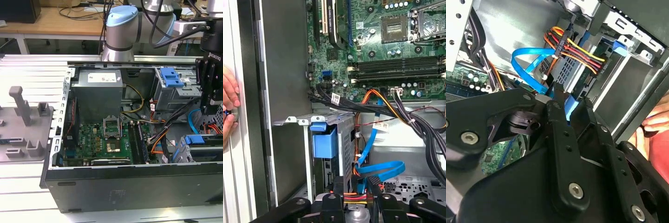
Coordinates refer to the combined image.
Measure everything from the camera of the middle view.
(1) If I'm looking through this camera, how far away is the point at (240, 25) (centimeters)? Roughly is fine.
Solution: Looks like 21 cm.
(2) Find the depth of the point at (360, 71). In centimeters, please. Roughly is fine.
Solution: Roughly 32 cm from the viewpoint.
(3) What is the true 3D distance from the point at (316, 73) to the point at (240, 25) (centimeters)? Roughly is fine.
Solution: It comes to 16 cm.
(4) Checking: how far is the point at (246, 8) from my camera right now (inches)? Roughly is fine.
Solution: Its depth is about 8 in.
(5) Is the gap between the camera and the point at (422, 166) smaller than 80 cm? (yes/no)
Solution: yes
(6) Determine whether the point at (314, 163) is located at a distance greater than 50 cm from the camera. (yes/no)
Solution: no
